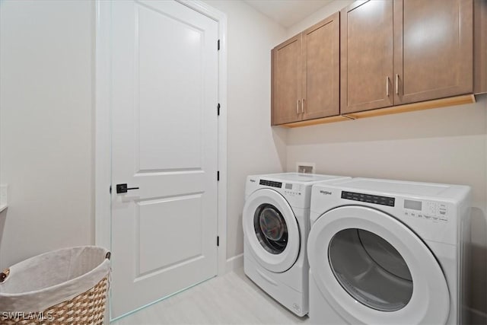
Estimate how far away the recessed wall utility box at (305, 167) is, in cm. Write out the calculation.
Edge pixels: (296, 167), (315, 168)
Physical size ≈ 21.0 cm
Apparent size = √((315 - 296)² + (168 - 167)²) = 19 px
Focal length ≈ 210 px
Distance = focal length · physical size / apparent size = 210 · 21.0 / 19 = 232.1 cm
